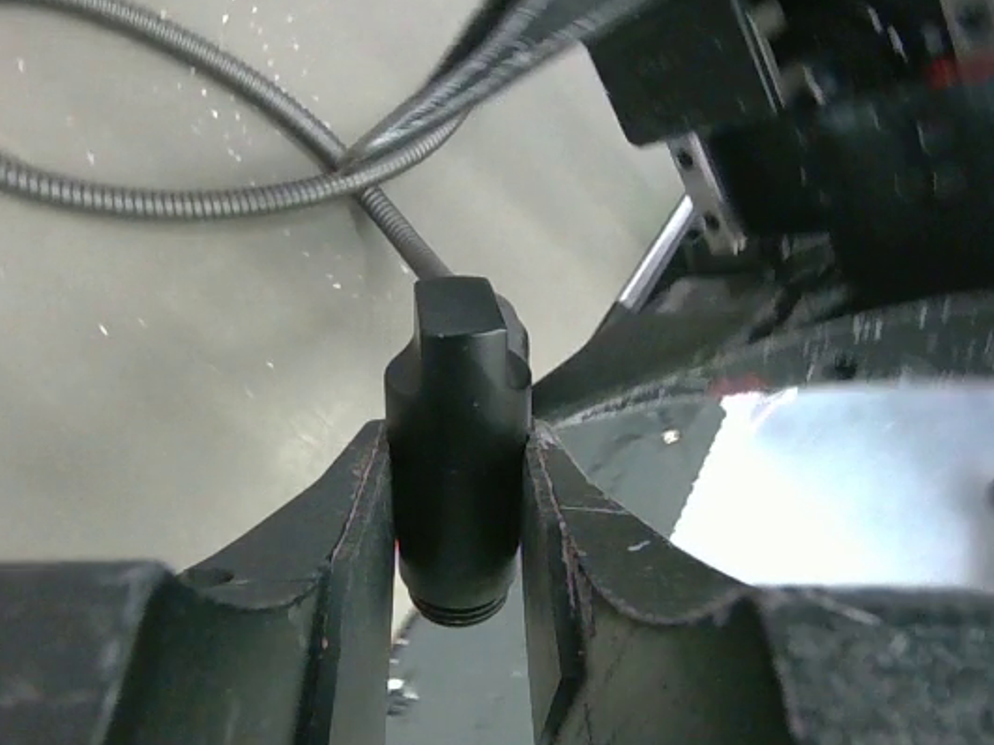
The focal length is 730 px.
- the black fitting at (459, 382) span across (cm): 2.3
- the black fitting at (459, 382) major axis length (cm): 6.5
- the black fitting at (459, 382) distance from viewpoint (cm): 11.3
